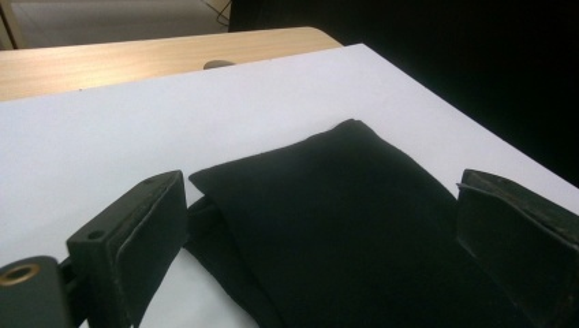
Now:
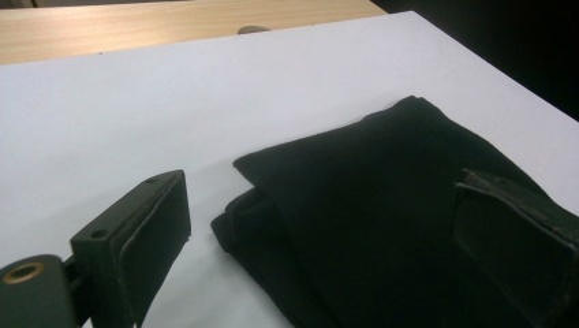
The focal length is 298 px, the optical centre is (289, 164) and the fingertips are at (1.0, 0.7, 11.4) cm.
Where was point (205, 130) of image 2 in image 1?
[169, 152]
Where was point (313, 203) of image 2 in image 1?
[253, 208]
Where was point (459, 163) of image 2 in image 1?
[383, 173]
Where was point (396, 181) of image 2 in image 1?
[326, 189]
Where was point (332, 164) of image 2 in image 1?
[271, 177]
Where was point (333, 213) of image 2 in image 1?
[271, 215]
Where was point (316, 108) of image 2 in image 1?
[266, 131]
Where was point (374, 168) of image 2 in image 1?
[308, 179]
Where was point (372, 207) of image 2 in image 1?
[303, 209]
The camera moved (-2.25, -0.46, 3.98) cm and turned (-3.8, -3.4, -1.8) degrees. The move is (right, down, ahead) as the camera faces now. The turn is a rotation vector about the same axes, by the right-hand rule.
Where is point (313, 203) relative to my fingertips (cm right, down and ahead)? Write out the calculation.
Same point in image 1: (253, 208)
Lens distortion: small
Corrected for the turn = (253, 208) rotated by (3.8, 3.4, 1.8) degrees = (270, 187)
Disparity in x = 270 − 313 = -43 px
Pixels from centre = 270 − 289 = -19 px
Depth = (focal length × move right − pixels from centre × move ahead) / disparity = (298 × (-2.25) − (-19) × 3.98) / (-43) = (-670.5 − (-75.62)) / (-43) = -594.88 / (-43) = 13.8 cm
Right of the camera = (x − centre x) × depth / focal length = (313 − 289) × 13.8 / 298 = 1.1 cm
Down from the camera = (y − centre y) × depth / focal length = (203 − 164) × 13.8 / 298 = 1.8 cm
From the fingertips = (right, down, depth) − fingertips = (1.1, 1.8, 13.8) − (1.0, 0.7, 11.4) = (0.1, 1.1, 2.4) cm
Between the fingers? no
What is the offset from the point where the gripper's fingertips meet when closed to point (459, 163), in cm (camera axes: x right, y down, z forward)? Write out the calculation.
Same point in image 1: (383, 173)
Lens distortion: small
Corrected for the turn = (383, 173) rotated by (3.8, 3.4, 1.8) degrees = (403, 156)
Disparity in x = 403 − 459 = -56 px
Pixels from centre = 403 − 289 = 114 px
Depth = (focal length × move right − pixels from centre × move ahead) / disparity = (298 × (-2.25) − 114 × 3.98) / (-56) = (-670.5 − 453.72) / (-56) = -1124.22 / (-56) = 20.1 cm
Right of the camera = (x − centre x) × depth / focal length = (459 − 289) × 20.1 / 298 = 11.5 cm
Down from the camera = (y − centre y) × depth / focal length = (163 − 164) × 20.1 / 298 = -0.1 cm
From the fingertips = (right, down, depth) − fingertips = (11.5, -0.1, 20.1) − (1.0, 0.7, 11.4) = (10.5, -0.8, 8.7) cm
Between the fingers? no
